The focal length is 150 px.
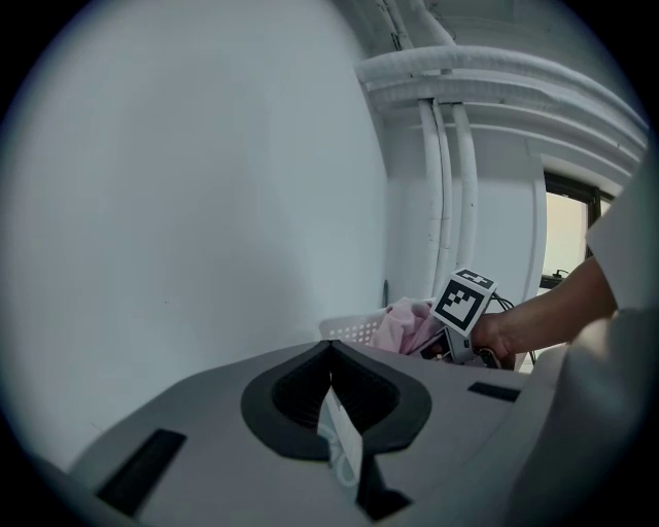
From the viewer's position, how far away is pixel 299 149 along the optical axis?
320 mm

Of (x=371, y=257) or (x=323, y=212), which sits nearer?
(x=323, y=212)

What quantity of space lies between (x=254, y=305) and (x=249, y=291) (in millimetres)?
31

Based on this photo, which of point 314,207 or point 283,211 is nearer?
point 283,211

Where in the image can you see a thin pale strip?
(345,441)

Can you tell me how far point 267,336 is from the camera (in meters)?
0.311

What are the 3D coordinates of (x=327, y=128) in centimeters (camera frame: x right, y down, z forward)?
(-0.5, -42.5, 39.0)

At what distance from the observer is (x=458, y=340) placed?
0.534 feet

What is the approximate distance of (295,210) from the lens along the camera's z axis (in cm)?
34.2

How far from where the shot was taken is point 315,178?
0.383 m

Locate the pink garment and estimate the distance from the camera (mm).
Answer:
[405, 323], 227 mm

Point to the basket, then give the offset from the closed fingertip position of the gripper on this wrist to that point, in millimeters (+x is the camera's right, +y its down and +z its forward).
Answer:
(354, 327), offset (45, 80, 202)

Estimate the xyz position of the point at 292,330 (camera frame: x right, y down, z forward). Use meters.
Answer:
(-0.094, 0.171, 0.377)

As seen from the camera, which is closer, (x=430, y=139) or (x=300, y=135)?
(x=300, y=135)

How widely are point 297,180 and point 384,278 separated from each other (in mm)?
936

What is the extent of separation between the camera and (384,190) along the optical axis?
89.8cm

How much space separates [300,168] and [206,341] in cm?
40.5

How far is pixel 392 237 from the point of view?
1.006 m

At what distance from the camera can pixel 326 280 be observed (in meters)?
0.481

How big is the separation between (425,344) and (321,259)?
0.329 meters
